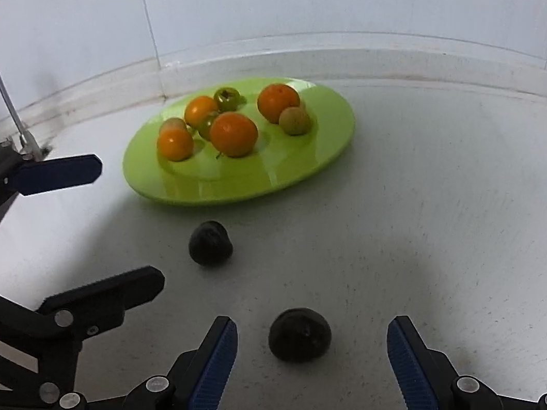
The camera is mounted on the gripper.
Given the dark fruit at <300, 332>, is the green plate at <282, 159> down or up from it in the picture? up
is the dark fruit at <300, 332> more than 1 cm across yes
depth check: moving the dark fruit at <300, 332> to the green plate at <282, 159>, does it go closer to the camera or farther from it? farther
